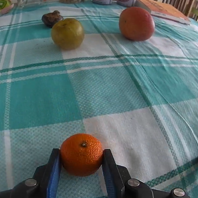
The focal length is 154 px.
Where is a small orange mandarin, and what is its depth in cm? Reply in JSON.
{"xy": [81, 154], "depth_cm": 10.4}
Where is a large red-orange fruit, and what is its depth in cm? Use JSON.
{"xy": [137, 23], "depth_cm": 21.6}
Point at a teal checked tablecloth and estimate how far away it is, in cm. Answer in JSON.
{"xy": [132, 98], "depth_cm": 17.3}
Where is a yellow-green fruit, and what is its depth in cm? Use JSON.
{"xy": [68, 33], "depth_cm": 19.0}
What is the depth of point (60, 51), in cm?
21.8
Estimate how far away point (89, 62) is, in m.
0.207
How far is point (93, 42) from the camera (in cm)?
23.7
